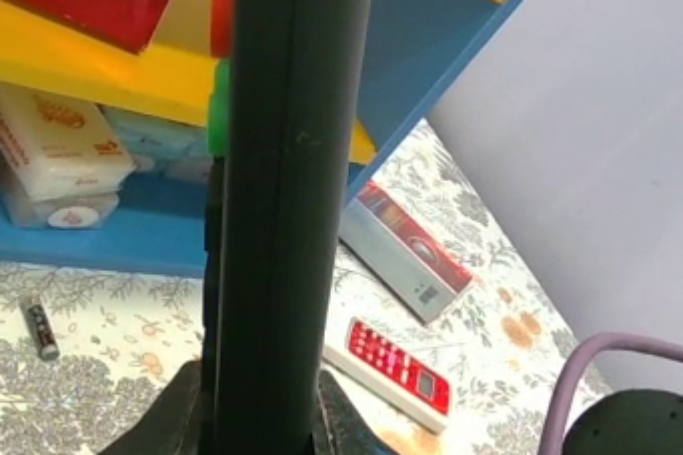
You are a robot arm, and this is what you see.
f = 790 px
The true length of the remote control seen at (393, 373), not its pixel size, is 101 millimetres.
